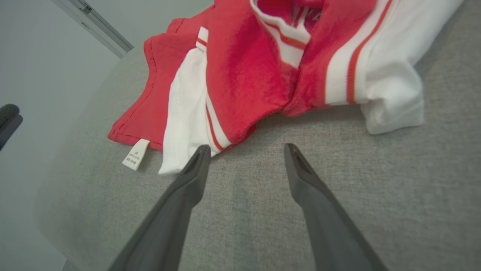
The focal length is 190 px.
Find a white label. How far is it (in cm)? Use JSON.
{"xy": [132, 160], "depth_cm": 18.6}
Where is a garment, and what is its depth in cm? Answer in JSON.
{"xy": [291, 58], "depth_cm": 10.1}
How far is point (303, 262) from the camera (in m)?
0.094
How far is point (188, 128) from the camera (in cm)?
16.4
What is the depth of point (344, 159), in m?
0.102
